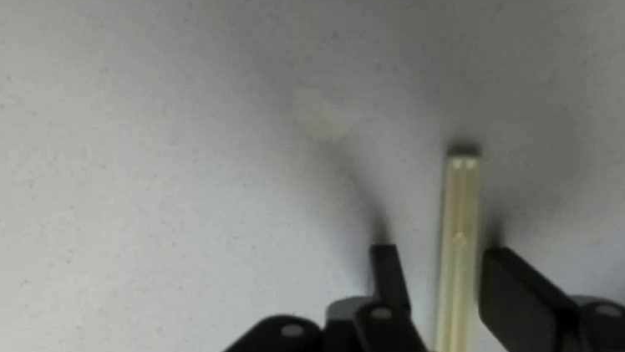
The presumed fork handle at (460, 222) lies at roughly 16.1 centimeters from the camera.
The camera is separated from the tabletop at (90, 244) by 17.5 centimeters.
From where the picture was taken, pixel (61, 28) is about 16.6 centimeters away.
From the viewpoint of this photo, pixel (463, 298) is 16.4 centimeters away.
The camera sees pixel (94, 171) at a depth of 17.2 centimeters.
